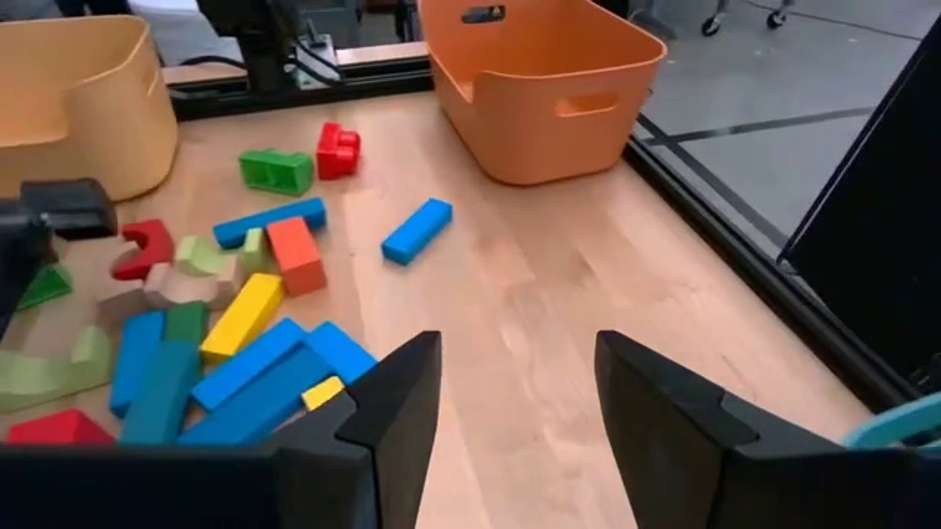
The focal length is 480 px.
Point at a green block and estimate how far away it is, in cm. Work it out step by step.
Position in the image: (275, 171)
Edges: (242, 168), (310, 176)
Size in the image = sqrt((310 - 242)^2 + (176 - 168)^2) = 68 px
Real size: about 6.7 cm
Depth = focal length * real size / size in the image = 480 * 6.7 / 68 = 47.3 cm
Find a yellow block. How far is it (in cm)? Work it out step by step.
Position in the image: (240, 325)
Edges: (213, 362), (276, 276)
Size in the image = sqrt((276 - 213)^2 + (362 - 276)^2) = 107 px
Real size: about 7.6 cm
Depth = focal length * real size / size in the image = 480 * 7.6 / 107 = 34.1 cm
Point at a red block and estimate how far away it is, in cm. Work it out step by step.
Position in the image: (338, 146)
Edges: (316, 151), (359, 151)
Size in the image = 359 - 316 = 43 px
Real size: about 4.1 cm
Depth = focal length * real size / size in the image = 480 * 4.1 / 43 = 45.8 cm
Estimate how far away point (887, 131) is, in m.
1.180
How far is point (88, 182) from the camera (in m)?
0.262
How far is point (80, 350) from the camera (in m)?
0.299
